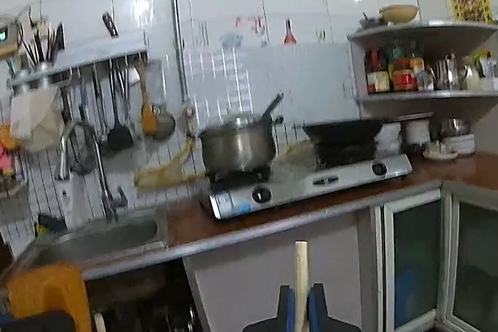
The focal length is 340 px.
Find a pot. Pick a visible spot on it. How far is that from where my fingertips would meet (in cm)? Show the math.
Where the fingertips would meet: at (298, 306), depth ≈ 12.9 cm
Pot: at (242, 144), depth ≈ 102.4 cm
Ahead = object depth − fingertip depth = 102.4 − 12.9 = 89.5 cm
Right of the fingertips ≈ -16.4 cm
Down from the fingertips ≈ -24.1 cm
Total distance = √(ahead² + right² + down²) = √(89.5² + (-16.4)² + (-24.1)²) = 94.1 cm
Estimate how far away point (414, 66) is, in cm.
140.0
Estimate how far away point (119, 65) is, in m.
1.091
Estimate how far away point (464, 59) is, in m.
1.330
